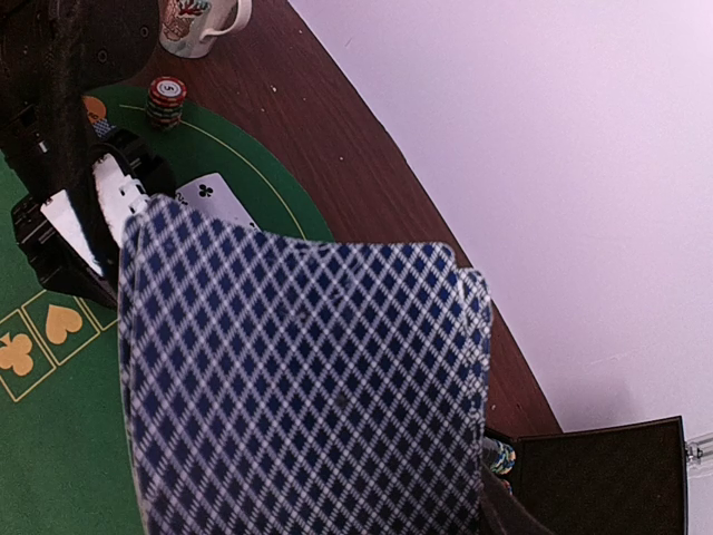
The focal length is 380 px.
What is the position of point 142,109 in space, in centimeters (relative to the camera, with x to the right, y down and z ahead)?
(-23.4, -16.4, 33.3)

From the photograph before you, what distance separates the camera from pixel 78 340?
221mm

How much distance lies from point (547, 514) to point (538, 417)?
0.661 ft

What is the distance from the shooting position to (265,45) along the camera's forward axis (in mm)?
514

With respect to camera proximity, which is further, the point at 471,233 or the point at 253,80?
the point at 471,233

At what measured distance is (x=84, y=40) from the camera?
0.305 feet

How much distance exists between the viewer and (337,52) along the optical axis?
0.614 metres

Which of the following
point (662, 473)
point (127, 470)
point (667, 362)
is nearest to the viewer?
point (127, 470)

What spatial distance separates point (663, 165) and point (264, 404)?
0.509 metres

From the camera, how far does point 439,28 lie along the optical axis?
48.5 centimetres

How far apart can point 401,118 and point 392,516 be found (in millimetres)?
592

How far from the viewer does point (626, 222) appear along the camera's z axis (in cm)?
40.6

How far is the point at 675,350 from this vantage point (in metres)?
0.392

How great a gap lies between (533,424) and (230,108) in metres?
0.602

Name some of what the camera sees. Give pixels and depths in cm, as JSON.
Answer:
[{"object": "deck", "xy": [301, 390], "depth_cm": 5.6}]

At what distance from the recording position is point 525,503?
1.132 ft

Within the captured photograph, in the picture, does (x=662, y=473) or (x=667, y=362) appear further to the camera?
(x=667, y=362)

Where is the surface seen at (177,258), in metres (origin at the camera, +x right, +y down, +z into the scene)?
(-0.026, -0.001, 0.049)
